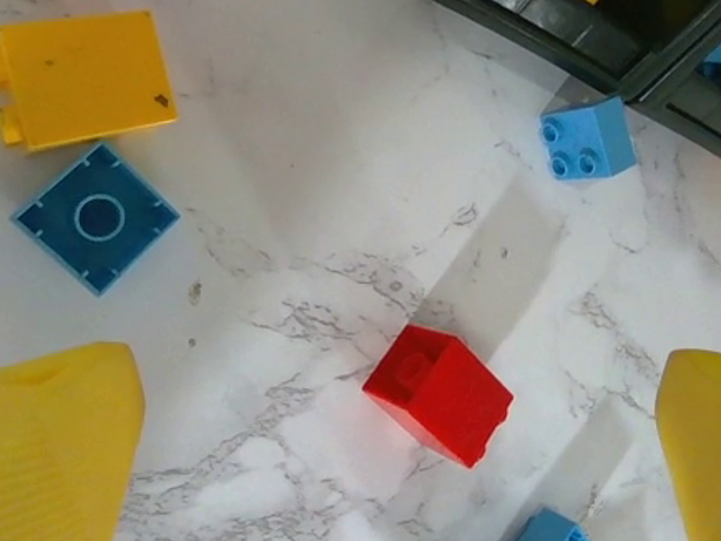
Q: Are the jaws located right of the light blue brick @ <585, 138> in this frame?
A: No.
Q: Are the jaws located left of the small red lego @ <434, 387> in this frame?
A: Yes.
Q: To drag the light blue brick @ <585, 138> across to the small red lego @ <434, 387>, does it go up or down in the image?
A: Down.
